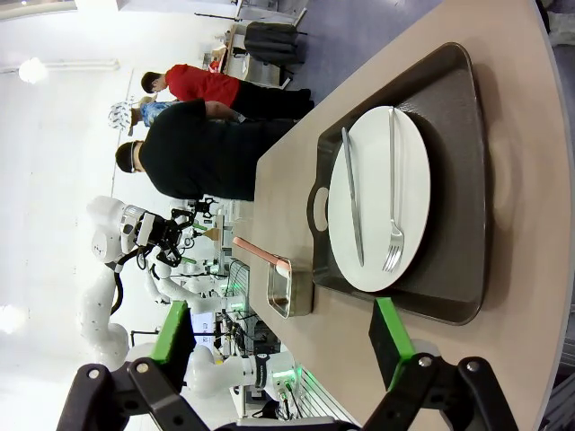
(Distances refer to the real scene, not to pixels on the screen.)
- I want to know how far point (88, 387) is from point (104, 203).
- 32.5 in.
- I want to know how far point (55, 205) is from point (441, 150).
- 199.1 in.
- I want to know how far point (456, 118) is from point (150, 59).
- 198.7 in.
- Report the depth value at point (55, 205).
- 152.8 in.
